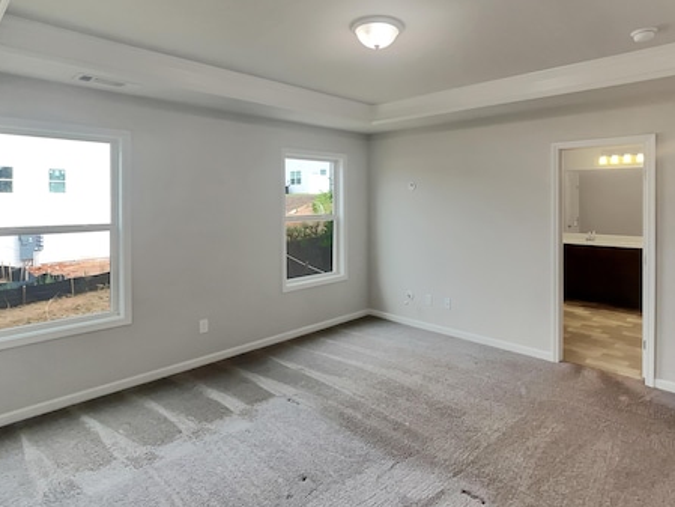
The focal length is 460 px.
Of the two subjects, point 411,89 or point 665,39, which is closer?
point 665,39

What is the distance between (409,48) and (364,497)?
288 centimetres

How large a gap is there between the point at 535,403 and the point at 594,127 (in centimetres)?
246

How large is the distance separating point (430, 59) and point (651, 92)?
5.79 feet

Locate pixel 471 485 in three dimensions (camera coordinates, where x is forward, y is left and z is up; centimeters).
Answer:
(240, -74, -127)

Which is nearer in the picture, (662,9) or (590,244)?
(662,9)

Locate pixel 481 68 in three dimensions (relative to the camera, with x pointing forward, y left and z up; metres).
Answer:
(3.61, -1.15, 1.46)

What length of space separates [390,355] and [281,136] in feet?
8.56

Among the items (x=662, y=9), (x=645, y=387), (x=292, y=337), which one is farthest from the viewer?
(x=292, y=337)

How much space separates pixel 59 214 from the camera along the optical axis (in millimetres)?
3745

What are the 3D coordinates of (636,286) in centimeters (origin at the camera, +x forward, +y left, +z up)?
(583, -404, -45)

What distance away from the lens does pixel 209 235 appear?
452 cm

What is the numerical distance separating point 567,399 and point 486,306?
1.55 metres

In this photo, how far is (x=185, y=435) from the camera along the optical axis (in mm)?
3100

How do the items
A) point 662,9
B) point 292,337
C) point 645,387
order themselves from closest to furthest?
point 662,9
point 645,387
point 292,337

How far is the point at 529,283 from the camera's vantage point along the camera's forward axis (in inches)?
175

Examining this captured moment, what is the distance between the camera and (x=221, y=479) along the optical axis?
8.46ft

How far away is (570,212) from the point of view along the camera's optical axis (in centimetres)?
755

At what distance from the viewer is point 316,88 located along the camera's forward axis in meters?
4.36

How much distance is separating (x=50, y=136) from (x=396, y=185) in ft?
11.7

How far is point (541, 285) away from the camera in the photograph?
434 cm

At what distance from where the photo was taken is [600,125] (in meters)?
3.88

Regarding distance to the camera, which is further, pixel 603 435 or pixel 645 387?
pixel 645 387
